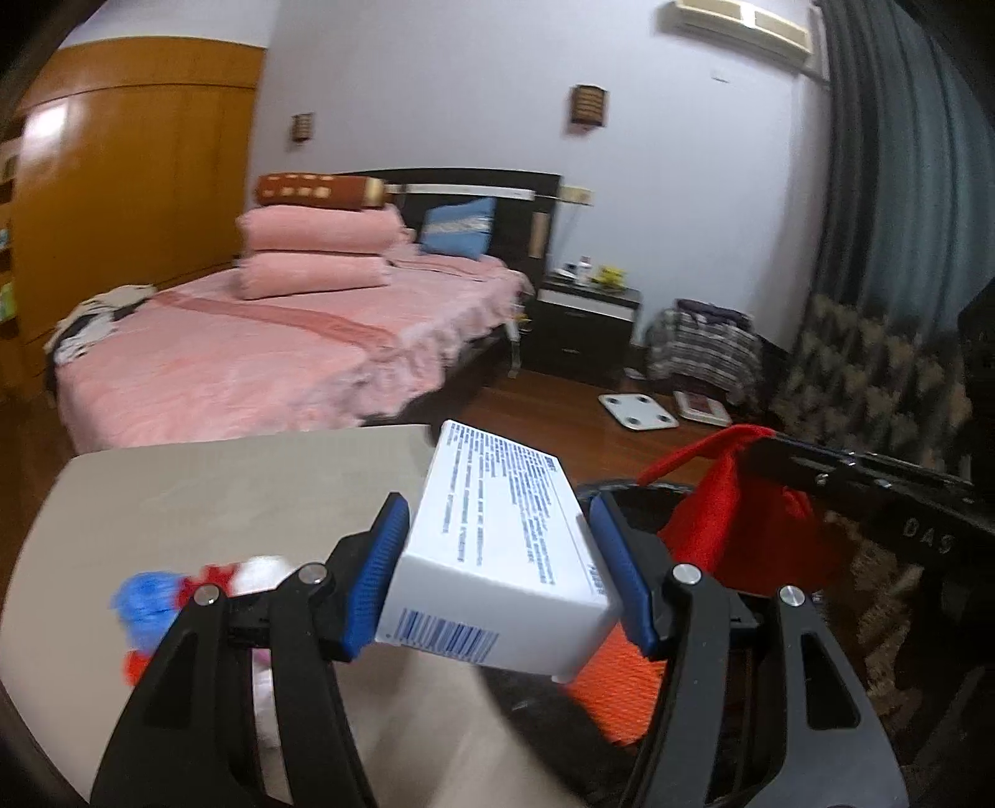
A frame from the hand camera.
I'd like to know the width of the nightstand. Report lengths in cm.
=> 50.0 centimetres
Which object has the greater depth, the nightstand or the white box?
=> the nightstand
